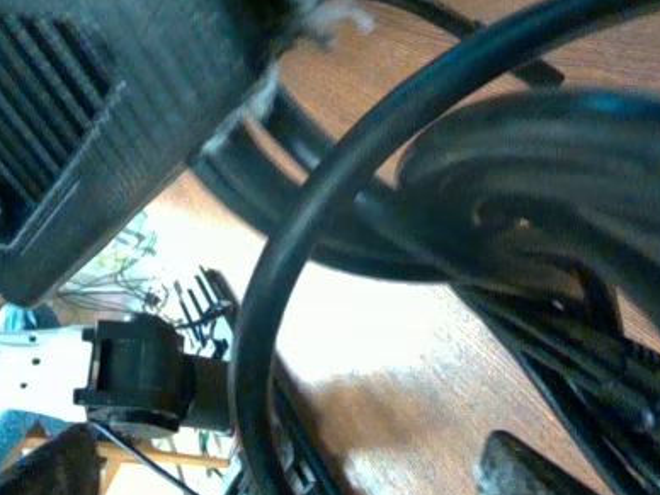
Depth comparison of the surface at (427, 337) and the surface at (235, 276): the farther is the surface at (235, 276).
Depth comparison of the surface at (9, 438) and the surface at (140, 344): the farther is the surface at (9, 438).
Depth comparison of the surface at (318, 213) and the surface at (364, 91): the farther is the surface at (364, 91).
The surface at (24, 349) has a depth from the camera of 38.3 centimeters.
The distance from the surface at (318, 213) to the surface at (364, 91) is 48.8 centimeters.
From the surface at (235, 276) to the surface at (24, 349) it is 26.9 centimeters.
